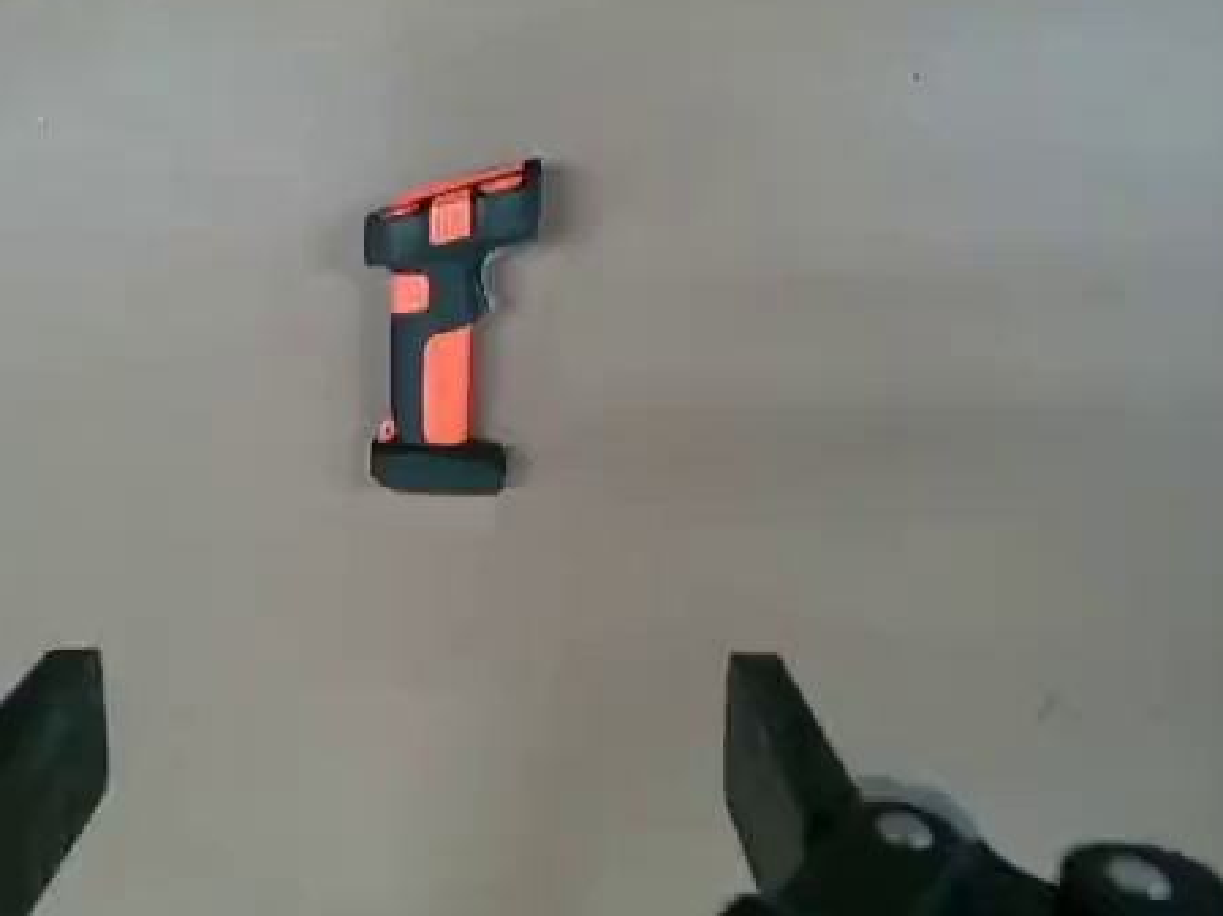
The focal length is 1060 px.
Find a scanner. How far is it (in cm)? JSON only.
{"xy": [444, 322], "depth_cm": 58.0}
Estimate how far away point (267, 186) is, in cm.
62.0
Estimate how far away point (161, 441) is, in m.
0.640
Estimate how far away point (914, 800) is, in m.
0.101
